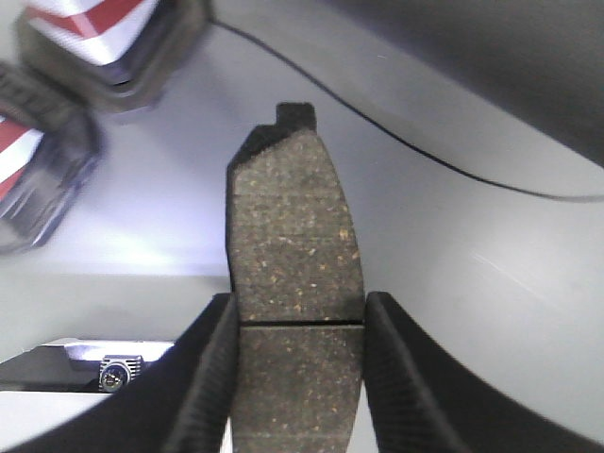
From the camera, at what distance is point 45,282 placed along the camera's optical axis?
3.295 feet

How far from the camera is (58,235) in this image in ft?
3.516

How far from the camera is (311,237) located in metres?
0.114

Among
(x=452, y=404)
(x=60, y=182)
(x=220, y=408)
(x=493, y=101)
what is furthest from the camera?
(x=60, y=182)

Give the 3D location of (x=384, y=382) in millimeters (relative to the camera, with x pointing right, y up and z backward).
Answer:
(17, -36, -99)

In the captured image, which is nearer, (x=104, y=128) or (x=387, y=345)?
(x=387, y=345)

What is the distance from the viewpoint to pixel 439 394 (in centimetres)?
7.4

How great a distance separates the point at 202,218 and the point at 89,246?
262 mm

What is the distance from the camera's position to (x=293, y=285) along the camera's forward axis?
11.5 centimetres

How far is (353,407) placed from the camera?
0.121 m

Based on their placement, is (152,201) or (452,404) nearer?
(452,404)

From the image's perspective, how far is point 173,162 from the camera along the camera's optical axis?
1055 millimetres

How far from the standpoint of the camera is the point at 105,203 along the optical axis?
1089mm

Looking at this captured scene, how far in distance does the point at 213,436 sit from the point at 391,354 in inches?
1.50

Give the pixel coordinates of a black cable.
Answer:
(412, 145)

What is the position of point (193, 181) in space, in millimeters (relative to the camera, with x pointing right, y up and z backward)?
(-239, 65, -1038)

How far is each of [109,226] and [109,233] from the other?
19mm

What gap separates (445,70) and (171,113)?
85.3 centimetres
